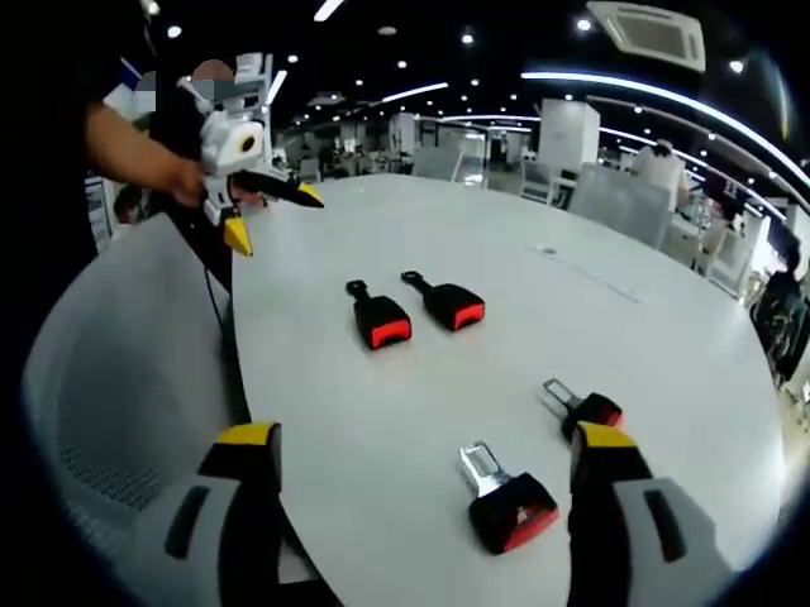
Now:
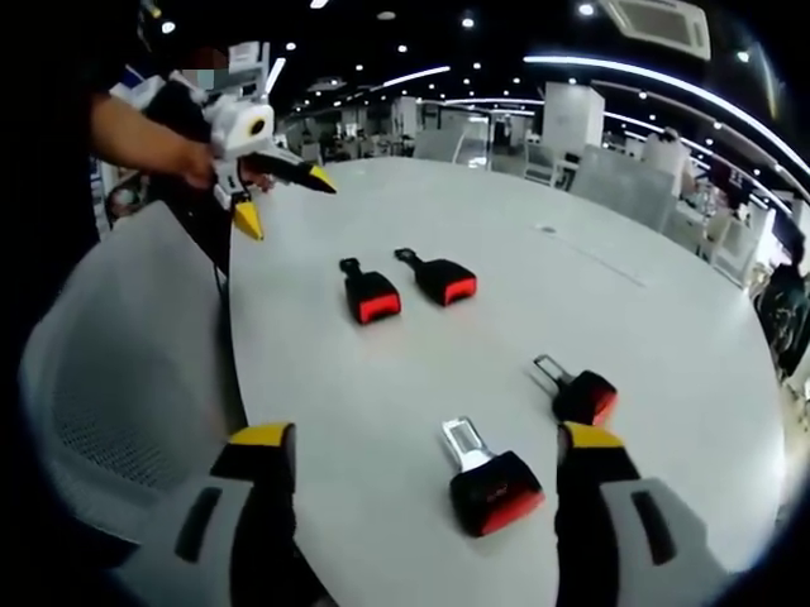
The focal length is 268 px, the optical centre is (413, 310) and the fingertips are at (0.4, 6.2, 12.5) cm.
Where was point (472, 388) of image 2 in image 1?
[485, 414]
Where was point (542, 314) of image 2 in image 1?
[548, 337]
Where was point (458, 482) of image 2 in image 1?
[477, 505]
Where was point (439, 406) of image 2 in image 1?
[454, 431]
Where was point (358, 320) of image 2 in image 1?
[369, 345]
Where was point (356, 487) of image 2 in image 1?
[375, 514]
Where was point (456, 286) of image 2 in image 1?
[465, 311]
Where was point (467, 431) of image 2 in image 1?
[484, 456]
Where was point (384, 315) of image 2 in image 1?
[394, 340]
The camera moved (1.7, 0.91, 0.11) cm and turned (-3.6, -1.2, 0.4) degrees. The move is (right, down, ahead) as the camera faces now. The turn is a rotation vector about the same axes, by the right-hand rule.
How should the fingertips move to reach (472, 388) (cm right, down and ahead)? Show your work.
In image 1: (485, 414)
Lens distortion: too large to triangulate
Depth ≈ 21.7 cm
Right of the camera ≈ 5.0 cm
Down from the camera ≈ 6.7 cm
Offset = (right, down, depth) − fingertips = (5.0, 6.7, 21.7) − (0.4, 6.2, 12.5) = (4.6, 0.5, 9.2) cm
Would closing now pinch that exact spot? no
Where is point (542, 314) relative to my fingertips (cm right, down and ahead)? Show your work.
In image 1: (548, 337)
Lens distortion: too large to triangulate
Depth ≈ 29.8 cm
Right of the camera ≈ 15.6 cm
Down from the camera ≈ 0.5 cm
Offset = (right, down, depth) − fingertips = (15.6, 0.5, 29.8) − (0.4, 6.2, 12.5) = (15.2, -5.7, 17.3) cm
Would closing now pinch that exact spot? no
